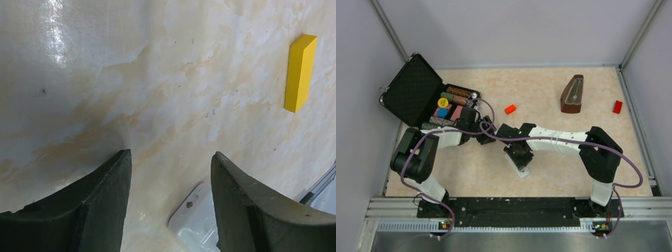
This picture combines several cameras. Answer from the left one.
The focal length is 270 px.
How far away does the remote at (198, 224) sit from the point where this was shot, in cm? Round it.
21
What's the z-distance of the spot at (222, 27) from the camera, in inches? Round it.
7
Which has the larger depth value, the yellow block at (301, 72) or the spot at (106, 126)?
yellow block at (301, 72)
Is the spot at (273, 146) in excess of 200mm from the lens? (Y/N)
Y
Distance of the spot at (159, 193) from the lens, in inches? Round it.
8
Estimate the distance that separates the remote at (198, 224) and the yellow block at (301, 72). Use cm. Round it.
17
